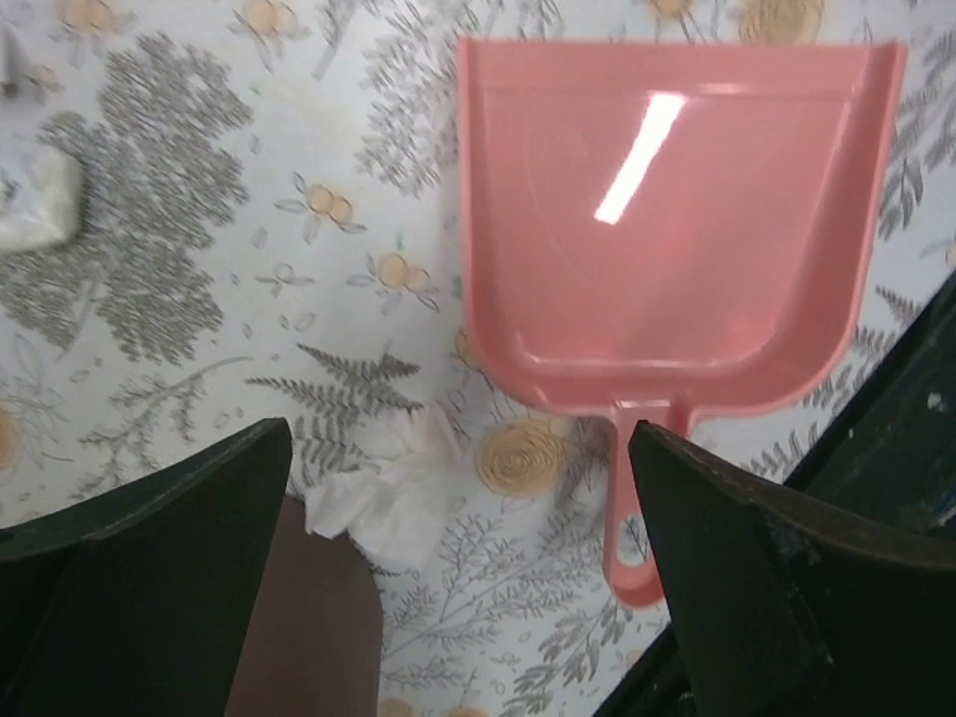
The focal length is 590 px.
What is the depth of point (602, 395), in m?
0.22
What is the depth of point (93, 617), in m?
0.07
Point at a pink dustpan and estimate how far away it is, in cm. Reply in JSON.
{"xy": [668, 200], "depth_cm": 21.4}
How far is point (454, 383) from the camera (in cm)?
24.2
